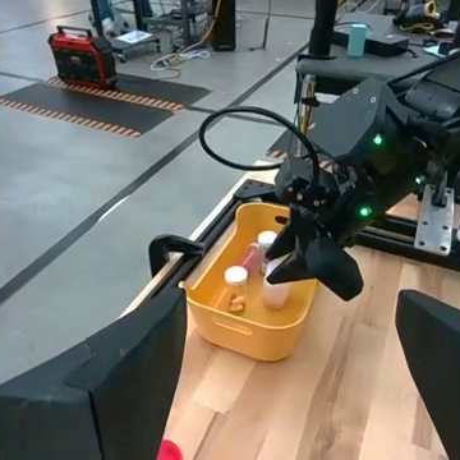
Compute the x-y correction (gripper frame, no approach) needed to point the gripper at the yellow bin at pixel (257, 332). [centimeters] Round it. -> 1 to the left and 18 down
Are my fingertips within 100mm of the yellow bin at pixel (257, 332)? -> no
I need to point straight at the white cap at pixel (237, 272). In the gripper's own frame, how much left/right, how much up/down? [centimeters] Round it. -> 3 to the left and 15 down
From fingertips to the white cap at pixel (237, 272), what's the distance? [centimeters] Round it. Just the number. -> 38
